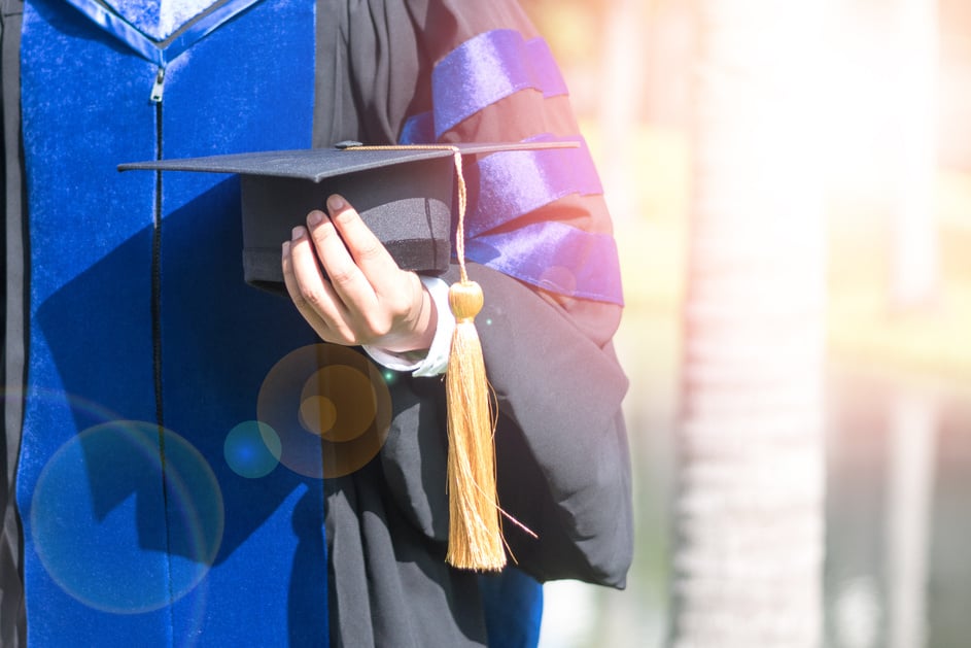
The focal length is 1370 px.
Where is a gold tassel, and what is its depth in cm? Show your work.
Location: (470, 428)
Edges: (457, 152), (476, 567)
Size in pixels = sqrt((476 - 457)^2 + (567 - 152)^2) = 415 px
Physical size ≈ 28.5 cm
Depth = focal length * physical size / size in pixels = 1370 * 28.5 / 415 = 94.1 cm
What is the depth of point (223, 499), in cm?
102.2
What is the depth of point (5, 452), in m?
1.06
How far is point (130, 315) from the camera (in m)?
1.01
